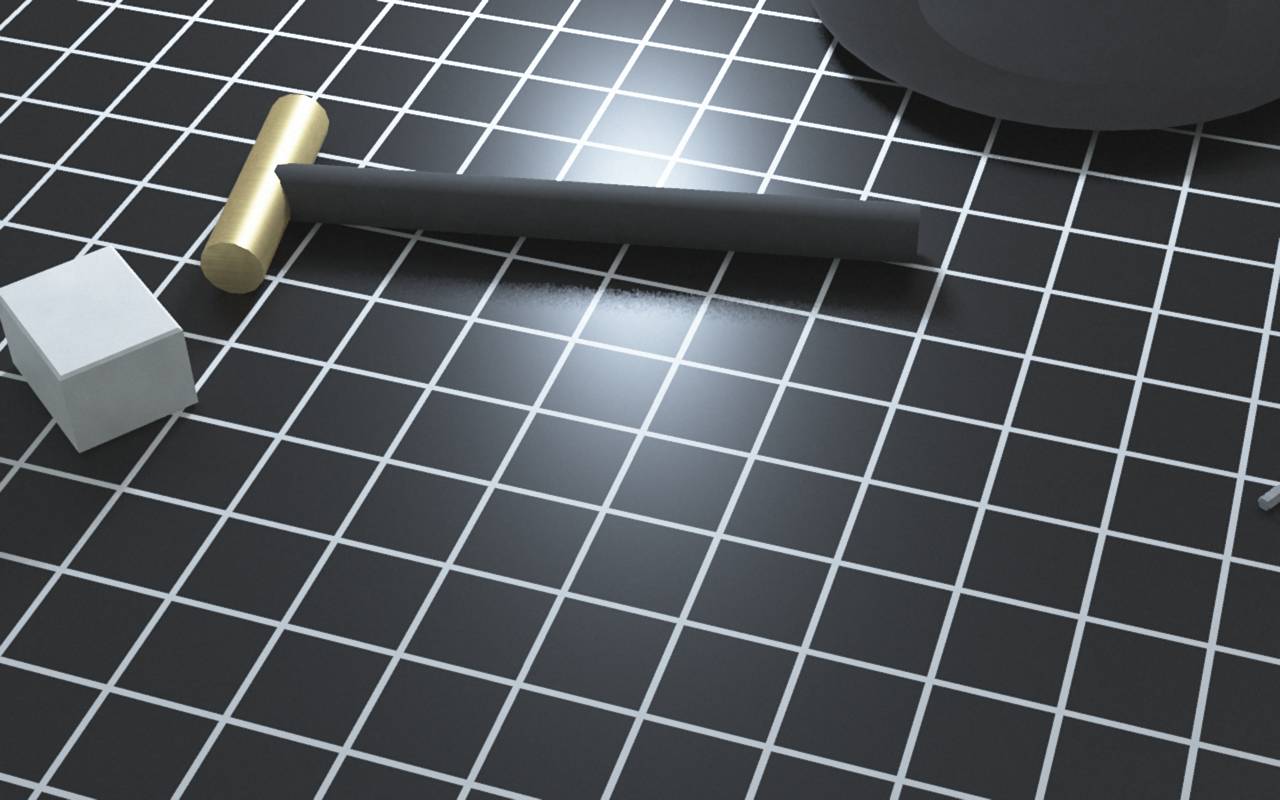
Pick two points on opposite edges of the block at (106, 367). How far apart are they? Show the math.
True span ≈ 7.4 cm
Opposite edges: (62, 264), (133, 429)
Span in pixels = √((133 − 62)² + (429 − 264)²) = 180 px
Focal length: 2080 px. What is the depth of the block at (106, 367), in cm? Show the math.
Depth = focal length × true span / span in pixels = 2080 × 7.4 / 180 = 85.5 cm
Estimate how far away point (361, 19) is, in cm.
102.8
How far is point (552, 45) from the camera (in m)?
1.007
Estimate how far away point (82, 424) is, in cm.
78.7
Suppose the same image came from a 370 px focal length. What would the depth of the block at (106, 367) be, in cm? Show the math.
Depth = focal length × true span / span in pixels = 370 × 7.4 / 180 = 15.2 cm
